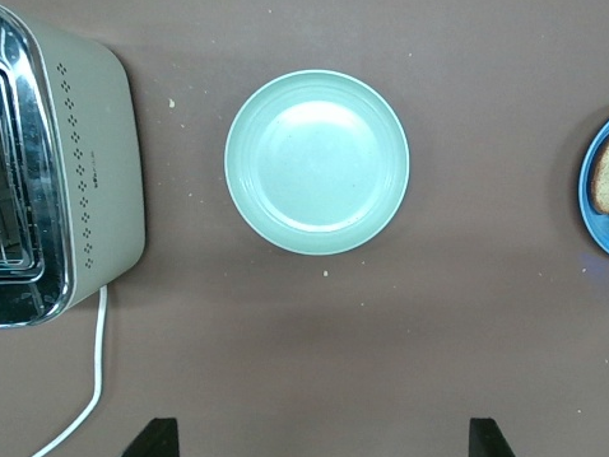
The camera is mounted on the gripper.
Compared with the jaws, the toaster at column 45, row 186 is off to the left.
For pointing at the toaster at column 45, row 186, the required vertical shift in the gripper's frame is up.
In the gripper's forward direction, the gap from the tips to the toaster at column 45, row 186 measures 8.4 inches.
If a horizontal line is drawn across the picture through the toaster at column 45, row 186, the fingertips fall below it.
